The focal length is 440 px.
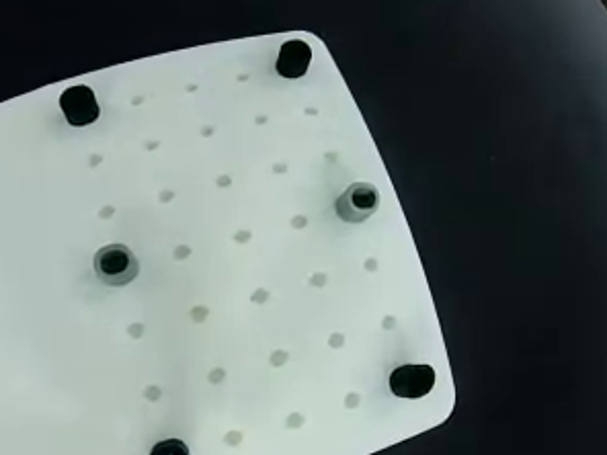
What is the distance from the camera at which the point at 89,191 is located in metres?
0.13

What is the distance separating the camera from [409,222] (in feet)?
0.53

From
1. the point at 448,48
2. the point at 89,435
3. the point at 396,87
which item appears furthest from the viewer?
the point at 448,48

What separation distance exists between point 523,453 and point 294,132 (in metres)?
0.16

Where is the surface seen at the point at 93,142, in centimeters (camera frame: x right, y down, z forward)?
(-7.0, -3.2, 13.5)

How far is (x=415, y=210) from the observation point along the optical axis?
0.17 m

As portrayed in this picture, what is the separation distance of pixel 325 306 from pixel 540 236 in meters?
0.12

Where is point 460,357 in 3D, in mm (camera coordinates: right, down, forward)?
(62, 45, 152)

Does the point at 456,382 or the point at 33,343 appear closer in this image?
the point at 33,343

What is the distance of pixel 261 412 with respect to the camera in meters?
0.12

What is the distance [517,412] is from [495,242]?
2.75 inches

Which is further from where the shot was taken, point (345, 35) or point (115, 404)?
point (345, 35)

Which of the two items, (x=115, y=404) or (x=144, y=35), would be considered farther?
(x=144, y=35)

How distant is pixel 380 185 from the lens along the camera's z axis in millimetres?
156

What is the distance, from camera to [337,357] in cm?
13.3

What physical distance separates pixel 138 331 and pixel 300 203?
6.7 centimetres

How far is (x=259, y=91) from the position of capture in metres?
0.16

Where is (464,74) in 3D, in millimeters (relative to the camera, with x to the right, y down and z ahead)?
(84, -78, 200)

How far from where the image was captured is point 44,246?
0.12m

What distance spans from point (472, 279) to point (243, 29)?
0.452ft

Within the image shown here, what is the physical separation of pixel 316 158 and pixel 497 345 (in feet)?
0.33

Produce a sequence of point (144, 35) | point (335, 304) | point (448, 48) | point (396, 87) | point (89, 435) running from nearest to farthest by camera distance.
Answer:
point (89, 435) < point (335, 304) < point (144, 35) < point (396, 87) < point (448, 48)

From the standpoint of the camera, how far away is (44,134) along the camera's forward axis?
0.13 metres
